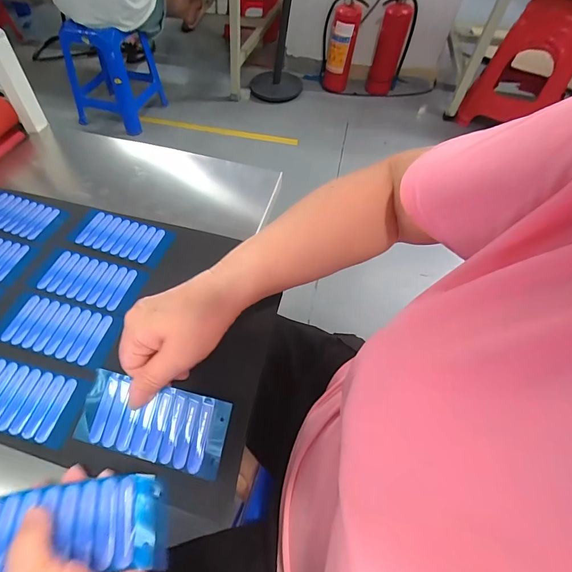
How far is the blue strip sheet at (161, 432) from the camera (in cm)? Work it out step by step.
Endpoints: (84, 402), (224, 443)
Actual span ≈ 11.6 cm
Apparent span = √((224 − 84)² + (443 − 402)²) = 146 px
Focal length ≈ 360 px
Depth = focal length × actual span ÷ apparent span = 360 × 11.6 ÷ 146 = 28.6 cm
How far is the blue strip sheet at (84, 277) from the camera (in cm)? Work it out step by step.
Endpoints: (53, 262), (140, 289)
Actual span ≈ 9.7 cm
Apparent span = √((140 − 53)² + (289 − 262)²) = 91 px
Depth = focal length × actual span ÷ apparent span = 360 × 9.7 ÷ 91 = 38.4 cm
